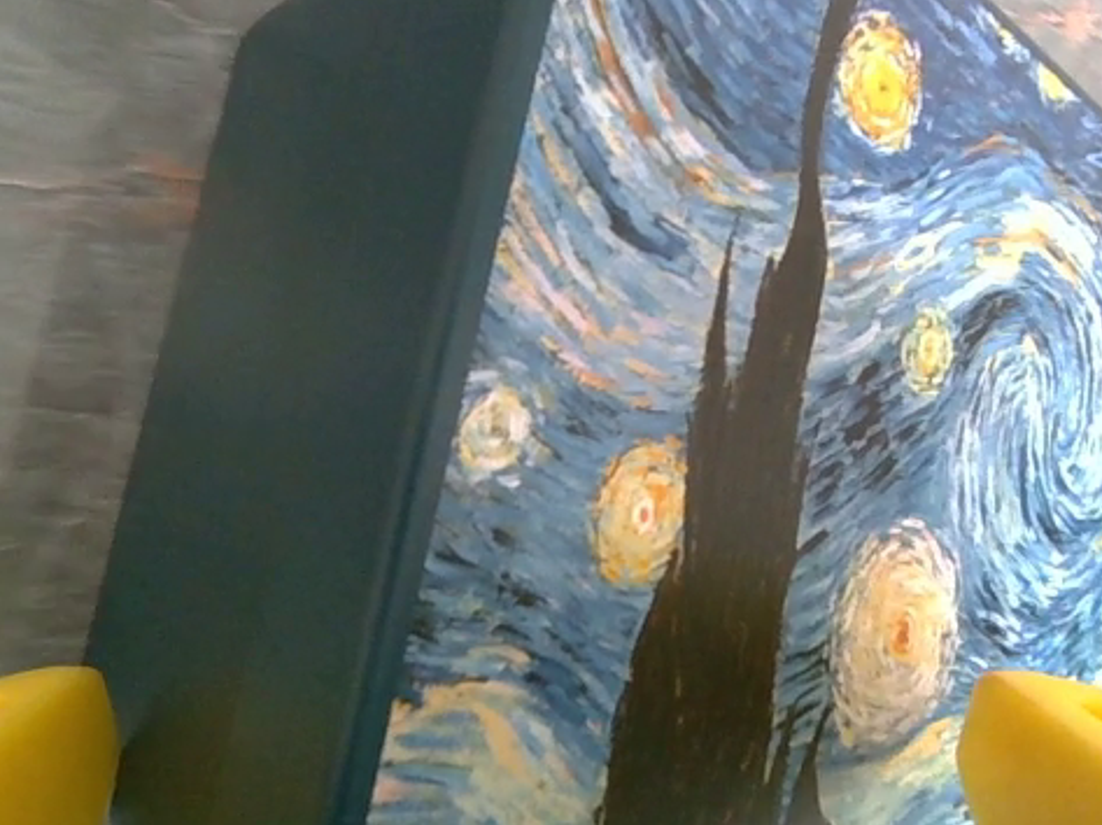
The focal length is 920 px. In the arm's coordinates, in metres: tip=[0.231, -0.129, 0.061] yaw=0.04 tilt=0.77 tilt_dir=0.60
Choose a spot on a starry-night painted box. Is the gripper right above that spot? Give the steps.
Starry-night painted box: at (781, 374)
Where the gripper would land: (536, 714)
Gap right in the image ≈ 0.014 m
Gap up in the image ≈ 0.035 m
Image right, in the arm's axes = (cos(yaw), sin(yaw)) = (cos(0.04), sin(0.04)) = (0.999, 0.040)
Image up, in the arm's axes = (-sin(yaw), cos(yaw)) = (-0.040, 0.999)
Move = gap right × image right + gap up × image up = 0.014 × (0.999, 0.040) + 0.035 × (-0.040, 0.999) = (0.013, 0.036) m
New position = tip + move = (0.231, -0.129) + (0.013, 0.036) = (0.244, -0.093) m
Length of the move = √(0.013² + 0.036²) = 0.038 m
Lined up (within 0.02 m)? 0.038 ≥ 0.02, so no
